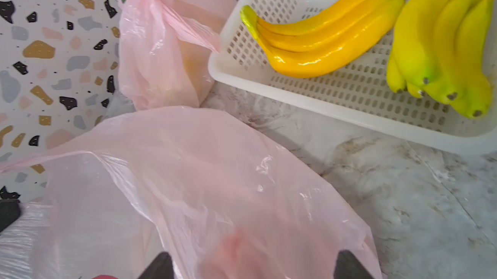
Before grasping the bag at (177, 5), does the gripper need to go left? yes
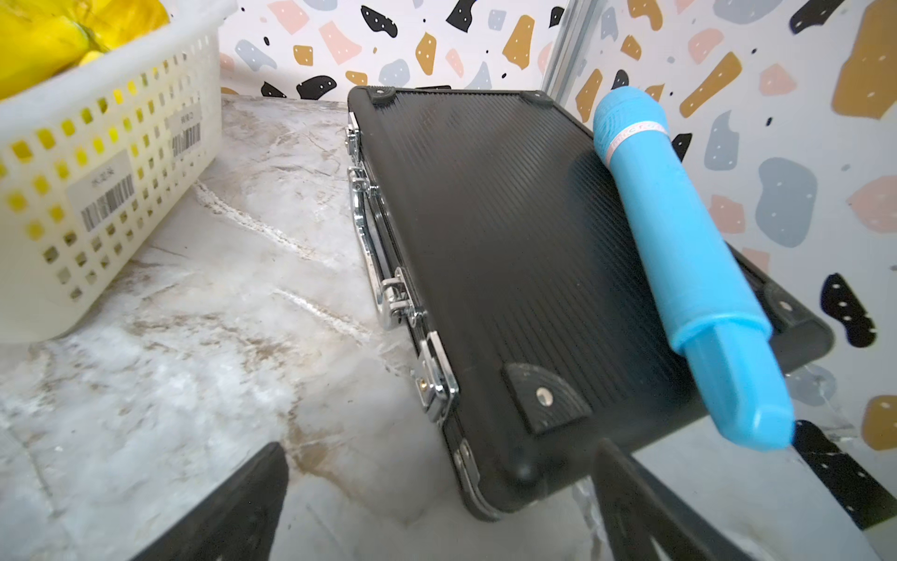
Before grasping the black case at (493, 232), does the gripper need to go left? no
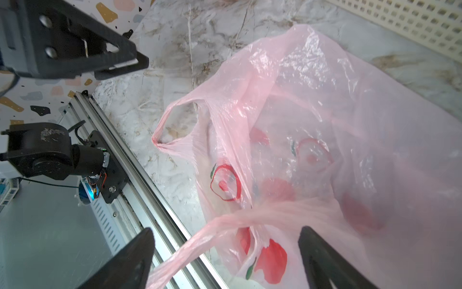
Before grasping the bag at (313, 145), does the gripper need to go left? no
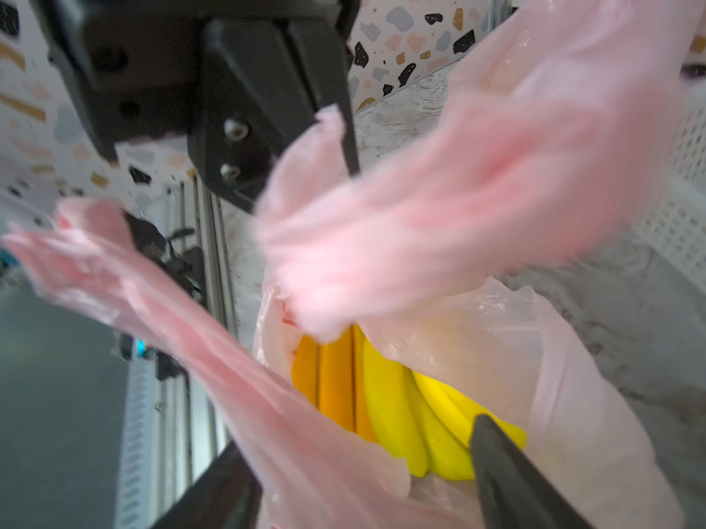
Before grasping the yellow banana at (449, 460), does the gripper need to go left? no
